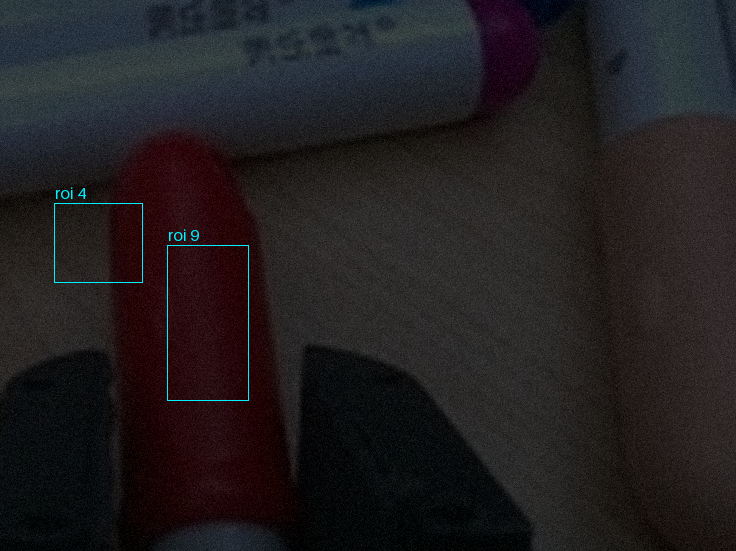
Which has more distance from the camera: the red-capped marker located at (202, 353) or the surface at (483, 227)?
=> The surface at (483, 227).
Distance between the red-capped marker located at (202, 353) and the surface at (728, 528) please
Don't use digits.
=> Two inches.
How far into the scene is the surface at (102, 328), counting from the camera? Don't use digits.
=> Five inches.
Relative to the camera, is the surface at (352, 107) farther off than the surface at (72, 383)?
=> Yes.
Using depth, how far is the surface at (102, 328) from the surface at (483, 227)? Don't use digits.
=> Two inches.
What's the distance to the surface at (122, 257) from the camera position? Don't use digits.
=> Four inches.
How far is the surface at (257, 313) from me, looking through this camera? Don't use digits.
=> Four inches.
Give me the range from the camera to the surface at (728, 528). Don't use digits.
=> Four inches.
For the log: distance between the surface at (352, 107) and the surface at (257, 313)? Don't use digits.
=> Two inches.
